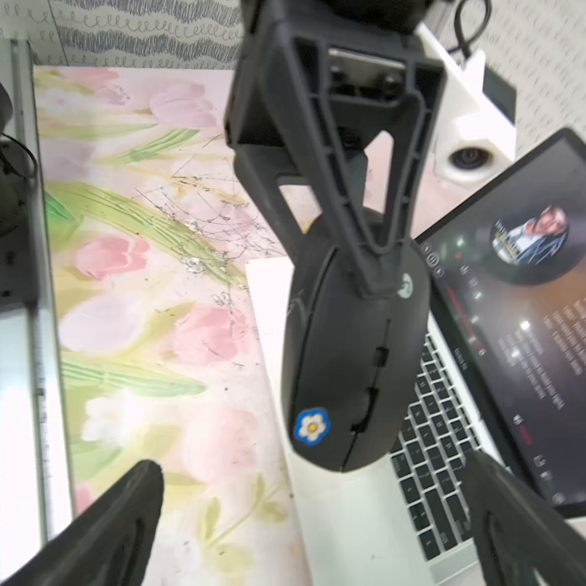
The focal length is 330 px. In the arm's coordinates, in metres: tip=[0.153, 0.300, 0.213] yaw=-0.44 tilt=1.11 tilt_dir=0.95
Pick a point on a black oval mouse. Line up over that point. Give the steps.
Black oval mouse: at (352, 354)
Spot straight below the gripper: (222, 512)
Gap right in the picture ≈ 0.012 m
Gap up in the picture ≈ 0.035 m
Picture right, in the arm's axes = (cos(yaw), sin(yaw)) = (cos(-0.44), sin(-0.44)) = (0.905, -0.426)
Picture up, in the arm's axes = (-sin(yaw), cos(yaw)) = (0.426, 0.905)
Move = gap right · picture right + gap up · picture up = 0.012 · (0.905, -0.426) + 0.035 · (0.426, 0.905) = (0.026, 0.027) m
Goal = tip + move = (0.153, 0.300) + (0.026, 0.027) = (0.179, 0.327) m
Length of the move = √(0.026² + 0.027²) = 0.037 m
Lined up to begin with (within 0.02 m)? 0.037 ≥ 0.02, so no
